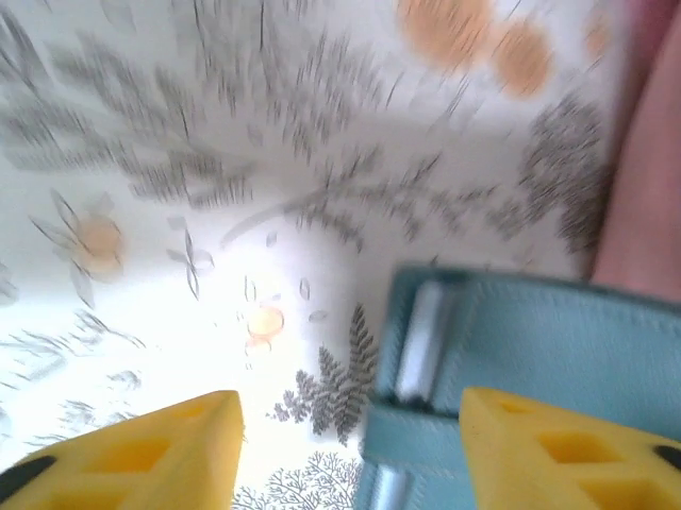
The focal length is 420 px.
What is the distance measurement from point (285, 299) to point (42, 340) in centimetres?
7.3

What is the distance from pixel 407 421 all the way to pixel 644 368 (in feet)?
0.20

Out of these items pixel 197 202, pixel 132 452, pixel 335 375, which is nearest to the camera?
pixel 132 452

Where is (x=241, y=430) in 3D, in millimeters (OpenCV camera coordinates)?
(-24, 40, 95)

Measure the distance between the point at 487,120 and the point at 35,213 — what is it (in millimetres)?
157

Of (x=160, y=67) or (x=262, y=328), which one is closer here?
(x=160, y=67)

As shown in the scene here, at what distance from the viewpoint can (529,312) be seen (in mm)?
102

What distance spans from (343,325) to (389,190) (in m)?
0.05

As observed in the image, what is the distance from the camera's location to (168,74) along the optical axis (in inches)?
4.62

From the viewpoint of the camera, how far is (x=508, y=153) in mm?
173

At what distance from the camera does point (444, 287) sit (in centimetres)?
10.5

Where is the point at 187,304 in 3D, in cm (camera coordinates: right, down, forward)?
(-5.0, 1.6, 13.3)

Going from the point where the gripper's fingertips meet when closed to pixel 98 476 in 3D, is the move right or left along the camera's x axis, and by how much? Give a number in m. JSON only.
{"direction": "left", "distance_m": 0.037}

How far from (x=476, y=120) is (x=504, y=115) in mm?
15

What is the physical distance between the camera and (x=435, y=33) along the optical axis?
5.83 inches

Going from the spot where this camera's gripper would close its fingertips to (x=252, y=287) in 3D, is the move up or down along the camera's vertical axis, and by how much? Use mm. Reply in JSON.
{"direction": "up", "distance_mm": 24}

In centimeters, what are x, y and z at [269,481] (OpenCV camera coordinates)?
(-2.9, 8.8, 15.9)

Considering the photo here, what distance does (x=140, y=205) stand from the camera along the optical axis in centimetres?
12.1

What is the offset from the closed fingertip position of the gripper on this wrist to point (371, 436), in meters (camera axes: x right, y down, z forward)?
(0.006, 0.018, 0.027)

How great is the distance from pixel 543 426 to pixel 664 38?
21.3cm

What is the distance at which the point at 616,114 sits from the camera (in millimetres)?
194

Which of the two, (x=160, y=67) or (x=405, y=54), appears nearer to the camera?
(x=160, y=67)

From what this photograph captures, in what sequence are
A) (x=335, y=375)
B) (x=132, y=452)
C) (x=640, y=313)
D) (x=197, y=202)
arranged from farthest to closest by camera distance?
1. (x=335, y=375)
2. (x=197, y=202)
3. (x=640, y=313)
4. (x=132, y=452)

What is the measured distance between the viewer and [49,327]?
0.388ft

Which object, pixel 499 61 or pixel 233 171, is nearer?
pixel 233 171

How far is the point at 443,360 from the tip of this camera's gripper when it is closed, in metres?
0.03

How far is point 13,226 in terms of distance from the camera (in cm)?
11.0
